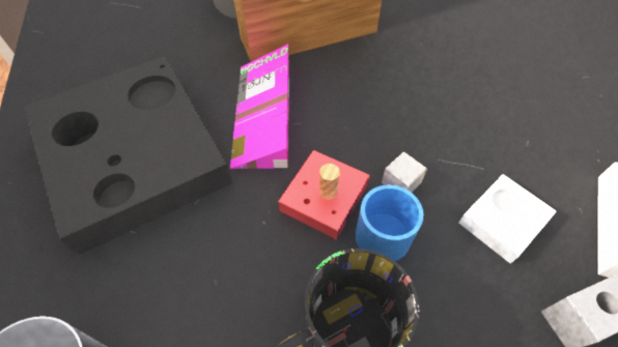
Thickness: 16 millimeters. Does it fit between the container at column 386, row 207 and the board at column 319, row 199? No.
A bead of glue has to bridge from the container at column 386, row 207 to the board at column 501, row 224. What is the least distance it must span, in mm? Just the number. 48
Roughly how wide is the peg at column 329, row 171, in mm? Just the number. 17
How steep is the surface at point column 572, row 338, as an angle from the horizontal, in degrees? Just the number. 90
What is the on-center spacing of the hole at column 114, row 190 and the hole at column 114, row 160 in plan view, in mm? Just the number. 33
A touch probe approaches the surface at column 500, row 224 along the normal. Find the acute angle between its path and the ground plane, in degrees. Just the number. 90
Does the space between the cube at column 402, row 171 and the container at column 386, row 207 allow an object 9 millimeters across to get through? Yes.
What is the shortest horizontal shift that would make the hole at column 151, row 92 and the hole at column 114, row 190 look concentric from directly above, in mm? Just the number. 119
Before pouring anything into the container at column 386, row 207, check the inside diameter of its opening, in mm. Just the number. 44
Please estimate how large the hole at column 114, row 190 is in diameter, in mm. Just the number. 36
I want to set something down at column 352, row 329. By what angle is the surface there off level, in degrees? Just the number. 0
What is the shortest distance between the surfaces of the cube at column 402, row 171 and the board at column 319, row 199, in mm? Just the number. 14
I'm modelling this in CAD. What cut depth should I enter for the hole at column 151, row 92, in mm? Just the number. 8
